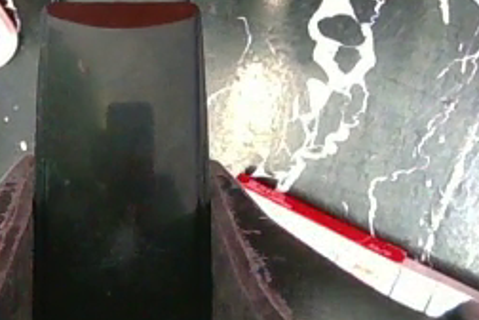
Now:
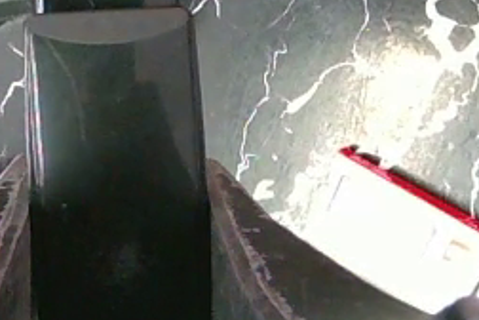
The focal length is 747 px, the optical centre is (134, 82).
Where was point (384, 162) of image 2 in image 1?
[281, 185]
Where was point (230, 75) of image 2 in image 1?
hidden
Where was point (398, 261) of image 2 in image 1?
hidden
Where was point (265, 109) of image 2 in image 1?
hidden
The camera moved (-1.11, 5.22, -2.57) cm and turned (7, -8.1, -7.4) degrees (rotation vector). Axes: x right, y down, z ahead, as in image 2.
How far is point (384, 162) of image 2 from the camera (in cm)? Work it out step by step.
In image 1: (281, 185)
Lens distortion: small
With the camera's turn undone = (281, 185) rotated by (-7, 8.1, 7.4) degrees = (378, 312)
Shift in y = 312 - 162 = 150 px
Pixels from centre = 312 - 82 = 230 px
Depth = (focal length · move down - pixels from centre · move ahead) / shift = (747 · 5.22 - 230 · (-2.57)) / 150 = (3899.34 - (-591.1)) / 150 = 4490.44 / 150 = 29.9 cm
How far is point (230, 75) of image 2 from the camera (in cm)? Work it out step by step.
In image 1: hidden, so can't triangulate
Estimated depth ≈ 34.3 cm
